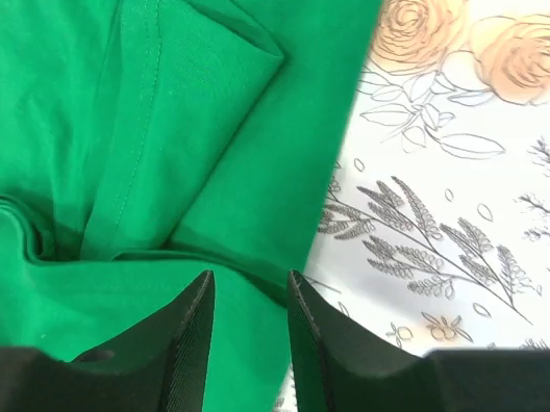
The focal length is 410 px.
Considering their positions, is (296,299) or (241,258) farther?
(241,258)

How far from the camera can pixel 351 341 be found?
8.2 cm

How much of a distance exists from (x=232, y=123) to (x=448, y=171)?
85 mm

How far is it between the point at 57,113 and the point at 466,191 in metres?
0.203

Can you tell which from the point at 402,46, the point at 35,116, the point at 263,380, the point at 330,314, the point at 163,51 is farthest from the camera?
the point at 35,116

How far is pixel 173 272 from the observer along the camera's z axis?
0.187 metres

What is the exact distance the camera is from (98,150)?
0.208m

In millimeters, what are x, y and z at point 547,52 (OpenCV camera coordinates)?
(83, -47, 131)

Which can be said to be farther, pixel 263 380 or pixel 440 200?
pixel 263 380

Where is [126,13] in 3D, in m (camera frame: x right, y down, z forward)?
(-0.065, -0.085, 0.180)

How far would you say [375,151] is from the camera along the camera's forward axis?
158mm

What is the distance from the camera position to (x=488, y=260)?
0.488 feet

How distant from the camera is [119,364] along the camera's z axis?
0.064 m

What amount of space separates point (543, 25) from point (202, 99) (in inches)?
4.61

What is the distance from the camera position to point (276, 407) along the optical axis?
20.2 centimetres

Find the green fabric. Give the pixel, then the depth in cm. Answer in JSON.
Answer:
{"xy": [180, 107], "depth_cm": 16.9}

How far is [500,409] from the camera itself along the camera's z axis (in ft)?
0.102

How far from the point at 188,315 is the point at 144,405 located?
0.042 meters
